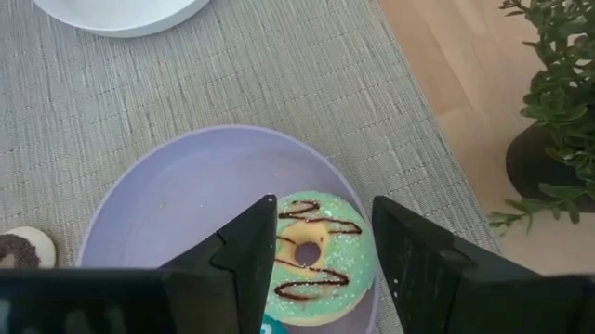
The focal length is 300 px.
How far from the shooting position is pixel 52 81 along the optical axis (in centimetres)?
26.4

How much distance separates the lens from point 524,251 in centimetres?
22.0

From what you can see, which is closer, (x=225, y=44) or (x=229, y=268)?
(x=229, y=268)

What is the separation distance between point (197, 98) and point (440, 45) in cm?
21.6

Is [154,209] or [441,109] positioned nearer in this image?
[154,209]

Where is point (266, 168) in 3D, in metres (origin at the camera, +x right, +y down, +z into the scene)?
(-0.023, 0.000, 0.232)

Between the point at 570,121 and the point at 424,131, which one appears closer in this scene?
the point at 570,121

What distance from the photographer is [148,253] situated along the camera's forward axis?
0.719 feet

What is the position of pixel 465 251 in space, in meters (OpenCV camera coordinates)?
(0.037, 0.018, 0.067)

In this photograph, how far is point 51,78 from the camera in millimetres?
265

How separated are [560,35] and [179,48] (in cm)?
26.3

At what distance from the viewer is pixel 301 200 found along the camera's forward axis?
0.20m

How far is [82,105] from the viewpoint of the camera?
0.26 meters

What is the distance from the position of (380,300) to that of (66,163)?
26.8 centimetres

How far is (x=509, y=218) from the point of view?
13.6cm

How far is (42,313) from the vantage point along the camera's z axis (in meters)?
0.04

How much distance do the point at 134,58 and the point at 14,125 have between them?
0.373 ft

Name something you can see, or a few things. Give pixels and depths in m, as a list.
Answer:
- green-white donut [311, 252]: 0.191 m
